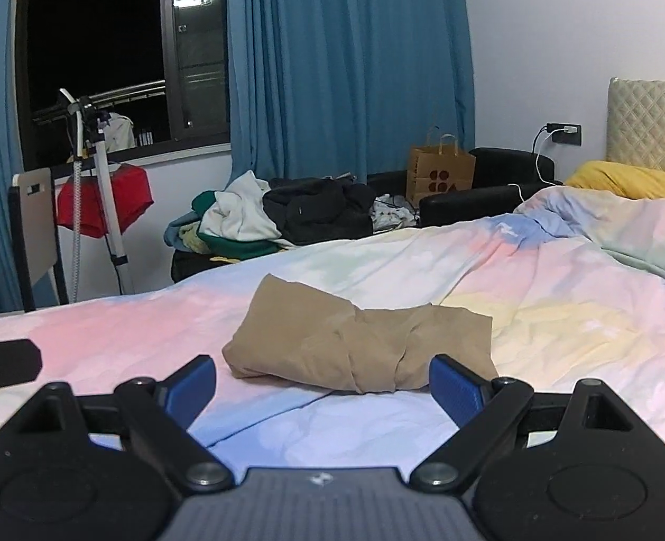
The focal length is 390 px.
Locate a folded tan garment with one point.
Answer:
(359, 346)

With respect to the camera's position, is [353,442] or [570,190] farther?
[570,190]

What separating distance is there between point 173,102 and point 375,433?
1.809m

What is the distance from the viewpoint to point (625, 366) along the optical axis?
409mm

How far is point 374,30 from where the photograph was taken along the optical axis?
1.602 m

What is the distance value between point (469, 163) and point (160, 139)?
1502 mm

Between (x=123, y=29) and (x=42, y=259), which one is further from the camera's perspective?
(x=123, y=29)

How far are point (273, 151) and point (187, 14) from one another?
2.815ft

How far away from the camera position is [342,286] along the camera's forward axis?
0.682 metres

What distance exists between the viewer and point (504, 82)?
1634mm

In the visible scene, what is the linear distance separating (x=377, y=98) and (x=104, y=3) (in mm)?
1521

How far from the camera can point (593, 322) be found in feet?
1.662

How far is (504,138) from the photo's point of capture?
1.752 m

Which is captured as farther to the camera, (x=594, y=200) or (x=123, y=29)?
(x=123, y=29)

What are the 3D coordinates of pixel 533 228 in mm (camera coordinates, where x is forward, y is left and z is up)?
(915, -519, 108)

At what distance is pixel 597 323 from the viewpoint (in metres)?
0.502

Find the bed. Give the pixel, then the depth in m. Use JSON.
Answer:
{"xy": [581, 309], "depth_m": 0.543}

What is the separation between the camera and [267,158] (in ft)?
5.504

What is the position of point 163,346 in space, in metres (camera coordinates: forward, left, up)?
(0.529, 0.247, -0.112)
